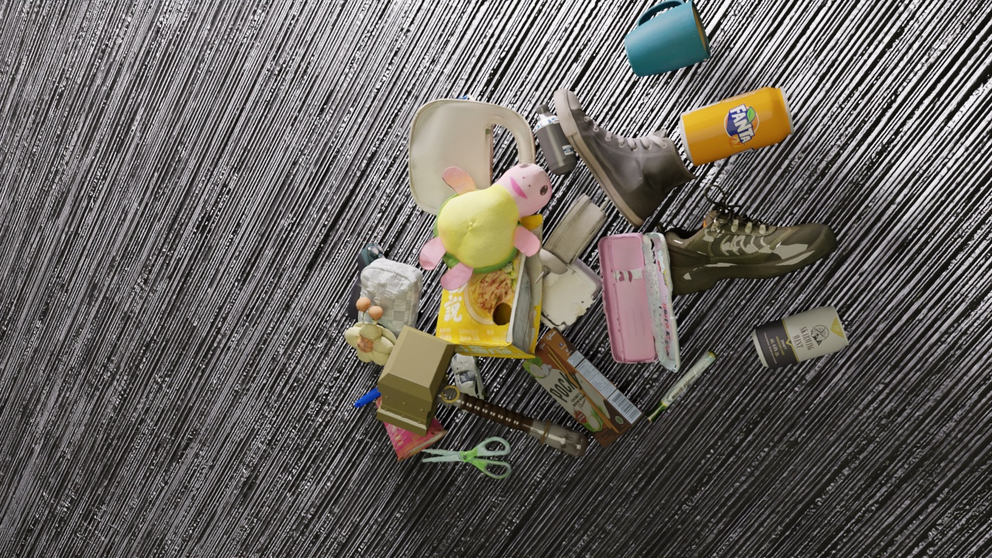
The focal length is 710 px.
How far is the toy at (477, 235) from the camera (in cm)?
107.2
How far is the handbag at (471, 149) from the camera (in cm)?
114.1
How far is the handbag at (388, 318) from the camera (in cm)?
119.3
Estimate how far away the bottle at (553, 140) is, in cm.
110.1
